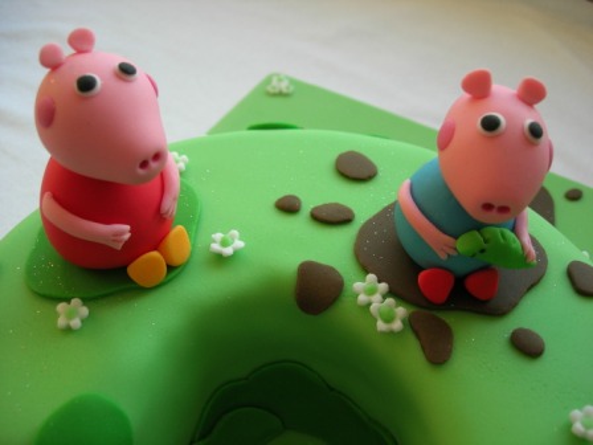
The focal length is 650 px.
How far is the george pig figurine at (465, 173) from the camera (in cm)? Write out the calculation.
Edges: (483, 68), (442, 304)
Actual size ≈ 7.4 cm
Size in the image = √((483 - 442)² + (304 - 68)²) = 240 px
Depth = focal length × actual size / size in the image = 650 × 7.4 / 240 = 20.0 cm
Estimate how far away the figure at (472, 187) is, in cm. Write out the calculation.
Edges: (481, 69), (441, 304)
Actual size ≈ 7.4 cm
Size in the image = √((481 - 441)² + (304 - 69)²) = 238 px
Depth = focal length × actual size / size in the image = 650 × 7.4 / 238 = 20.2 cm
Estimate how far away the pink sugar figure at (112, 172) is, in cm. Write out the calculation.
Edges: (91, 30), (132, 280)
Actual size ≈ 7.7 cm
Size in the image = √((132 - 91)² + (280 - 30)²) = 253 px
Depth = focal length × actual size / size in the image = 650 × 7.7 / 253 = 19.8 cm
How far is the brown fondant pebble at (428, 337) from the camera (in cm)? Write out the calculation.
Edges: (415, 310), (442, 364)
Actual size ≈ 2.0 cm
Size in the image = √((442 - 415)² + (364 - 310)²) = 60 px
Depth = focal length × actual size / size in the image = 650 × 2.0 / 60 = 21.7 cm
